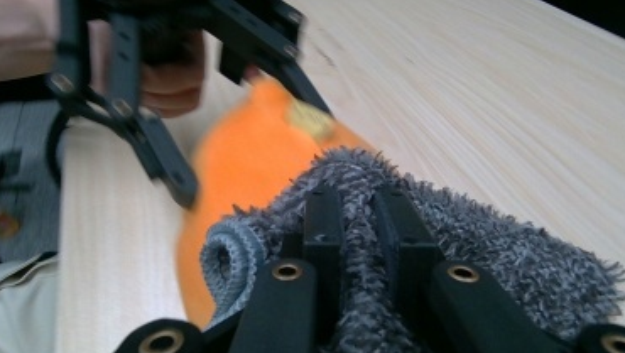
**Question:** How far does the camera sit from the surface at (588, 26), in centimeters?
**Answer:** 45.8 cm

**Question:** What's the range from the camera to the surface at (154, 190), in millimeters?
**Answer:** 279 mm

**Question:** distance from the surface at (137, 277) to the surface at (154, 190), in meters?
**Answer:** 0.075 m

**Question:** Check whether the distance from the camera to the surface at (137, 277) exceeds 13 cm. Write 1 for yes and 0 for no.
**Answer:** 1

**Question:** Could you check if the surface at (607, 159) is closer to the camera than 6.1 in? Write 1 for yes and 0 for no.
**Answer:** 0

